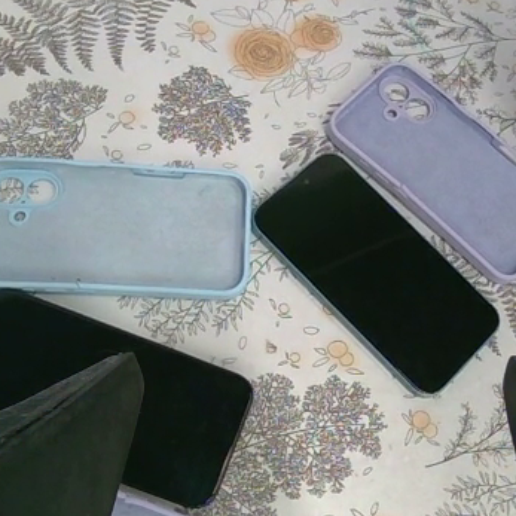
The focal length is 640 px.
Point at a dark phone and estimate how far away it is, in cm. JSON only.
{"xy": [369, 265], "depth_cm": 36.9}
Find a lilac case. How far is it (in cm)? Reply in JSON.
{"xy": [423, 149], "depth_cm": 40.4}
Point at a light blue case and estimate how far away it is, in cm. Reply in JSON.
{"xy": [94, 228], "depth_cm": 35.5}
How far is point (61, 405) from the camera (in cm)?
11.0
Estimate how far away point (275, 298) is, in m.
0.36
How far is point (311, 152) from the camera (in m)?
0.40
